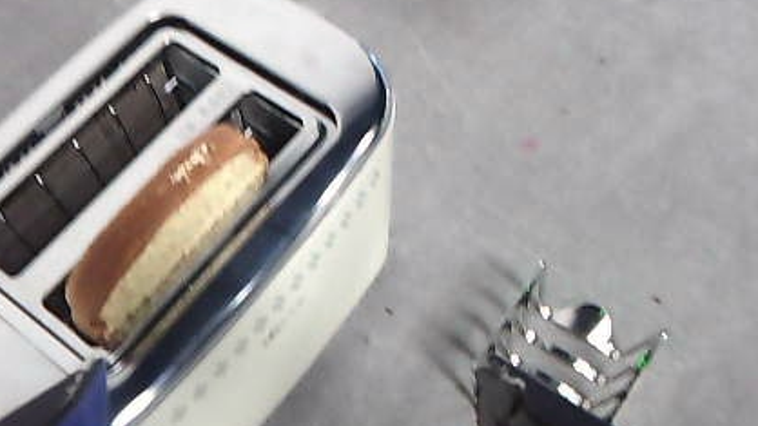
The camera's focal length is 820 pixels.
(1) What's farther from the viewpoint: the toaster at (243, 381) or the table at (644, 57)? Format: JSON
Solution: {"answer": "table"}
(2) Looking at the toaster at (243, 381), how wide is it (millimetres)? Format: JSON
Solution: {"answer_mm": 232}
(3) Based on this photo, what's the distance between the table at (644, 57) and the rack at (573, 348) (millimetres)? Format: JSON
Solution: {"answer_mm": 235}
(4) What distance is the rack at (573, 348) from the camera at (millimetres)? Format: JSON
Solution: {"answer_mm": 503}
